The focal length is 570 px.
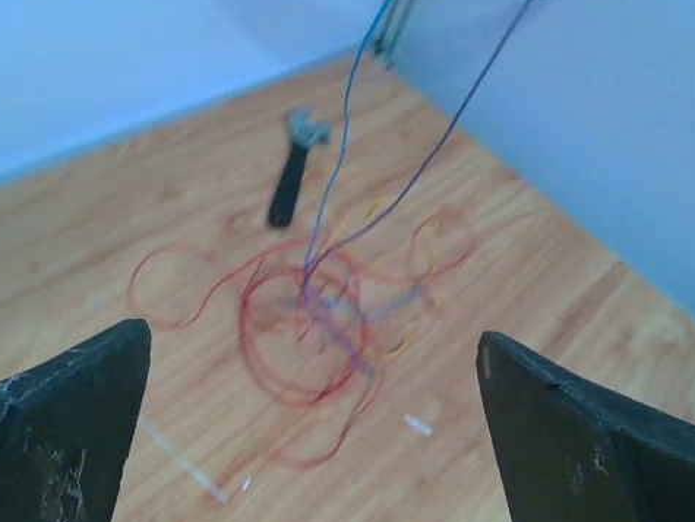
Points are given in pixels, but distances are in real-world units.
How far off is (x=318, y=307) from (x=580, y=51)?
463mm

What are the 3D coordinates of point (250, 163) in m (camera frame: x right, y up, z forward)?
(-0.106, 0.107, 0.621)

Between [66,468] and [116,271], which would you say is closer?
[66,468]

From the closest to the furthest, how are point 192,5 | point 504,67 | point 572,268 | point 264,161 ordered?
point 192,5, point 264,161, point 572,268, point 504,67

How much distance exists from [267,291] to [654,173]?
502mm

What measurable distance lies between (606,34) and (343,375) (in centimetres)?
50.7

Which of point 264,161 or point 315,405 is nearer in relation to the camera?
point 315,405

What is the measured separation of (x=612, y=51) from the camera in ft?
2.243

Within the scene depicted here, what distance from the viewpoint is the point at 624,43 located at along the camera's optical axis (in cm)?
67.1

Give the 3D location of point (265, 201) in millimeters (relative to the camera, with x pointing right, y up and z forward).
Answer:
(-86, 62, 595)

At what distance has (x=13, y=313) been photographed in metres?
0.440

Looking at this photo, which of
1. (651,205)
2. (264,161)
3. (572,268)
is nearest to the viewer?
(264,161)

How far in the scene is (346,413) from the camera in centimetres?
48.1

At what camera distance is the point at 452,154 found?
0.740m

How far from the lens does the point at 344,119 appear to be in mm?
716

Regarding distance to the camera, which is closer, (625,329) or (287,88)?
(625,329)

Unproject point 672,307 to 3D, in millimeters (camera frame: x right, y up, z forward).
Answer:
(383, -56, 692)

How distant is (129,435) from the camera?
13.3 cm

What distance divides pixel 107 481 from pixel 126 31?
50.9cm

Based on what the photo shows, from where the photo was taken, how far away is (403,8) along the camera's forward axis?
830 mm

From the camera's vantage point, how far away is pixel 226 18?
2.016ft

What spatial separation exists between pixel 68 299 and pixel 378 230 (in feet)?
1.036

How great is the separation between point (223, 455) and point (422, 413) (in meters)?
0.178
